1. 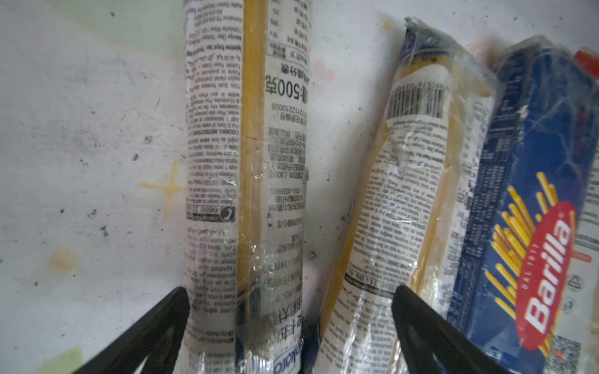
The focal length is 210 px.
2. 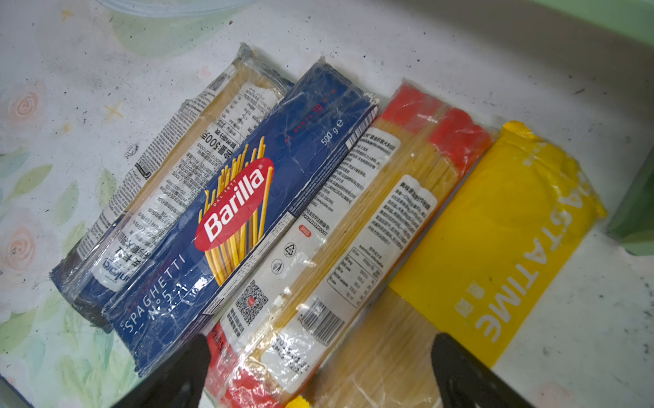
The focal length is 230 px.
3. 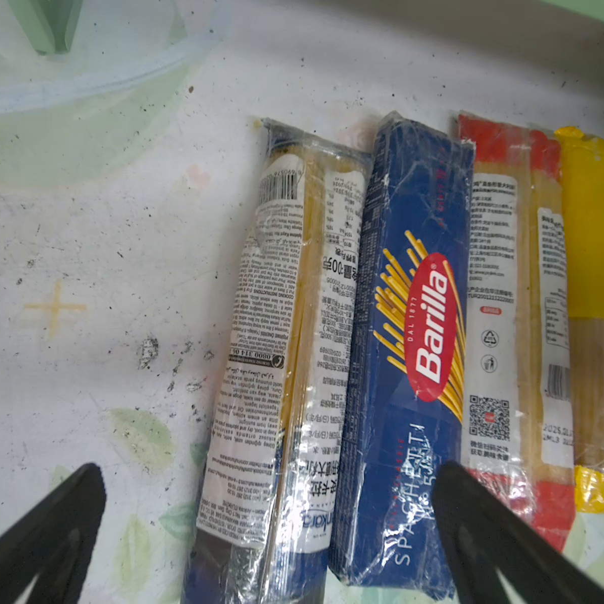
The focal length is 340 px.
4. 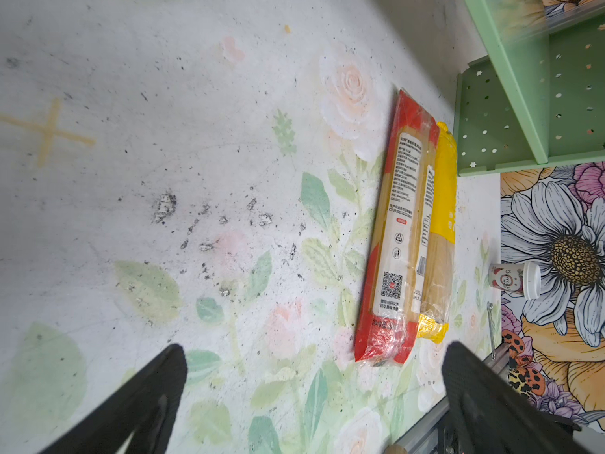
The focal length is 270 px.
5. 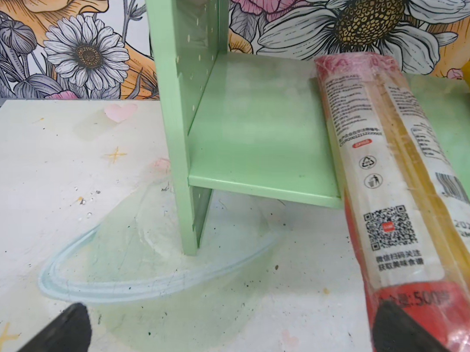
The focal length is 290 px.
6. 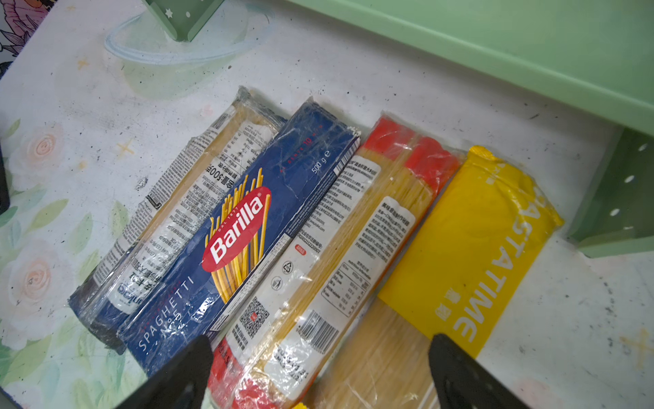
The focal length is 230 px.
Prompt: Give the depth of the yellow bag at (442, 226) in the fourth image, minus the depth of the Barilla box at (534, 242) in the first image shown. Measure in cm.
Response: 22.9

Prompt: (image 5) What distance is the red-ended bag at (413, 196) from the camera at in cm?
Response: 16.9

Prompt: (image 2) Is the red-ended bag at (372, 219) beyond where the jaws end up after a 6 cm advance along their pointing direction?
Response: Yes.

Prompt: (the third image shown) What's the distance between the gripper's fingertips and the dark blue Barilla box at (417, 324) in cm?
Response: 14.2

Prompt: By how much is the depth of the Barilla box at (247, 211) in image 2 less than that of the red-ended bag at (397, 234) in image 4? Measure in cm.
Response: 11.1

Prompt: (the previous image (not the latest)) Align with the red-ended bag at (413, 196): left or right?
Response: right

